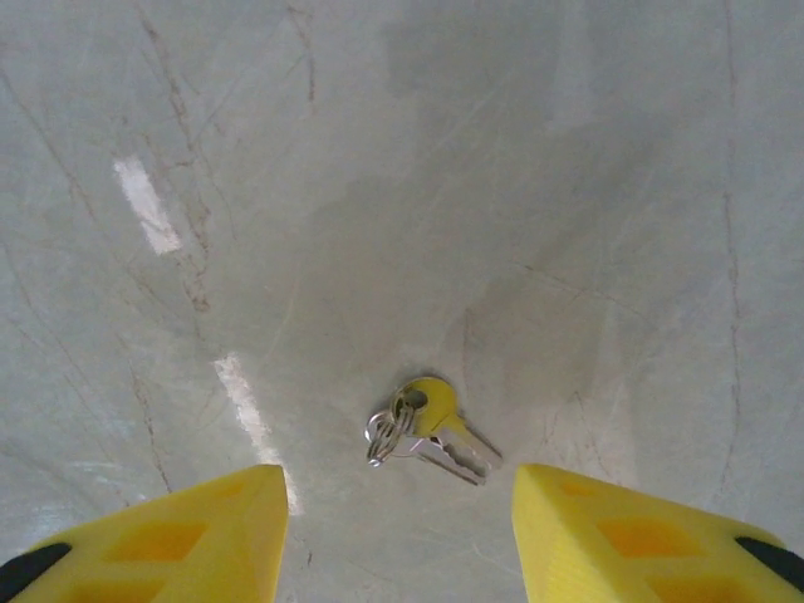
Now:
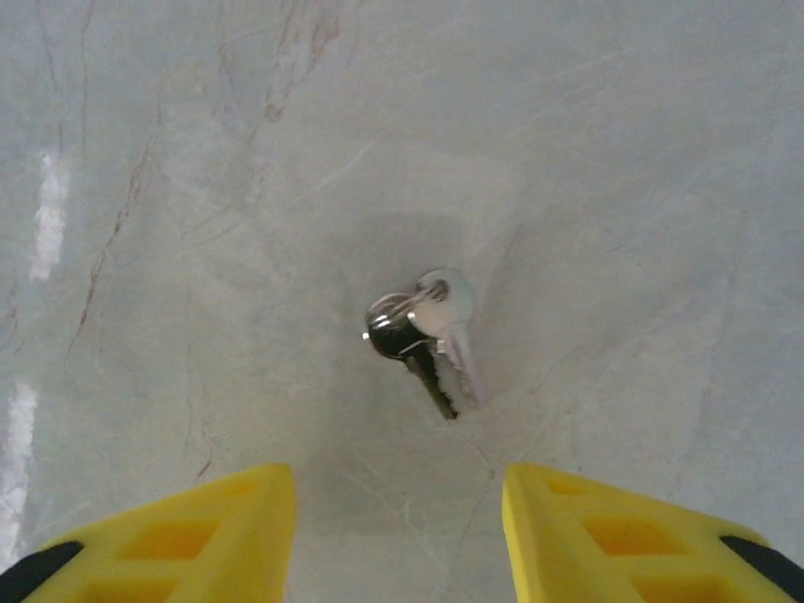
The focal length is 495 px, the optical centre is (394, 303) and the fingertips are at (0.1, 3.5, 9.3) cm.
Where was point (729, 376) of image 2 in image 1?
[756, 366]
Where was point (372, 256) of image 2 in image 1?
[347, 385]
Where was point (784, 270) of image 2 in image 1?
[801, 239]
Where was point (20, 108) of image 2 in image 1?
[34, 376]
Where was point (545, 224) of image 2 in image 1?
[493, 299]
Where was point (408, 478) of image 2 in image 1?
[466, 527]
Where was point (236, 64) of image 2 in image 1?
[148, 277]
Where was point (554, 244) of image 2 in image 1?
[511, 314]
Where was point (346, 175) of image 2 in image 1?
[288, 329]
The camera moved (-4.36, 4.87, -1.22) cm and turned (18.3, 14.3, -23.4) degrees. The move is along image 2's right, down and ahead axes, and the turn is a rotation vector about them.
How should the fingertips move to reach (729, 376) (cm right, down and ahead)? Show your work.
In image 1: (756, 366)
Lens distortion: small
Without the rotation = (756, 366) rotated by (-18.3, -14.3, 23.4) degrees = (545, 636)
Shift in y = 636 − 376 = 260 px
Pixels from centre = 636 − 303 = 333 px
Depth = (focal length × move down − pixels from centre × move ahead) / shift = (495 × 4.87 − 333 × (-1.22)) / 260 = (2410.65 − (-406.26)) / 260 = 2816.91 / 260 = 10.8 cm
Right of the camera = (x − centre x) × depth / focal length = (729 − 394) × 10.8 / 495 = 7.3 cm
Down from the camera = (y − centre y) × depth / focal length = (376 − 303) × 10.8 / 495 = 1.6 cm
From the fingertips = (right, down, depth) − fingertips = (7.3, 1.6, 10.8) − (0.1, 3.5, 9.3) = (7.2, -1.9, 1.5) cm
If I closed now, would that point be between the fingertips? no
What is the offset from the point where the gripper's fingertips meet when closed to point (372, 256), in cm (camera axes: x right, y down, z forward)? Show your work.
In image 1: (347, 385)
Lens distortion: small
Without the rotation = (347, 385) rotated by (-18.3, -14.3, 23.4) degrees = (136, 512)
Shift in y = 512 − 256 = 256 px
Pixels from centre = 512 − 303 = 209 px
Depth = (focal length × move down − pixels from centre × move ahead) / shift = (495 × 4.87 − 209 × (-1.22)) / 256 = (2410.65 − (-254.98)) / 256 = 2665.63 / 256 = 10.4 cm
Right of the camera = (x − centre x) × depth / focal length = (372 − 394) × 10.4 / 495 = -0.5 cm
Down from the camera = (y − centre y) × depth / focal length = (256 − 303) × 10.4 / 495 = -1.0 cm
From the fingertips = (right, down, depth) − fingertips = (-0.5, -1.0, 10.4) − (0.1, 3.5, 9.3) = (-0.6, -4.5, 1.1) cm
If I closed now, would that point be between the fingertips? no
